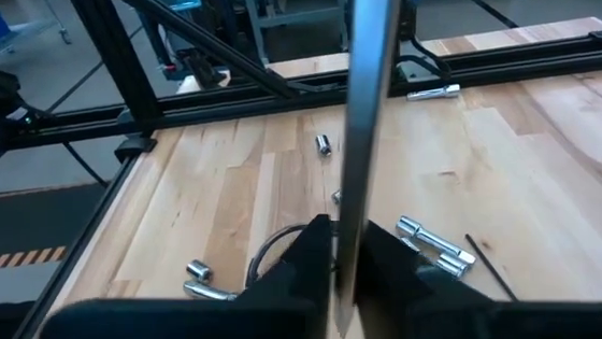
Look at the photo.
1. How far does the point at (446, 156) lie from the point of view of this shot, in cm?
39.2 cm
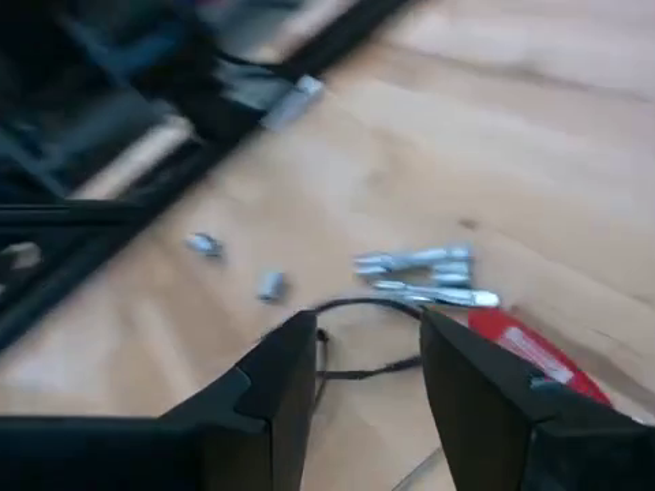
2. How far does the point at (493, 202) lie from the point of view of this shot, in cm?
28.2 cm
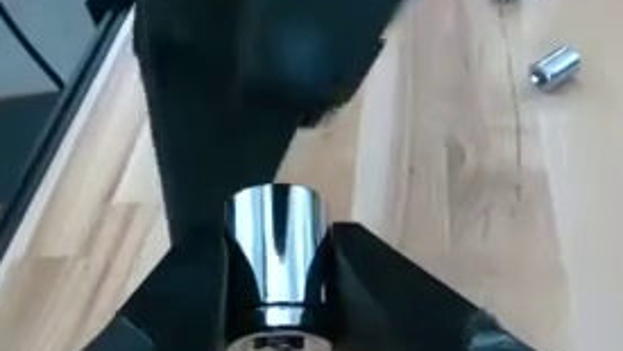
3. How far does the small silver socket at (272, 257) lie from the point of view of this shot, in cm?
9.7 cm
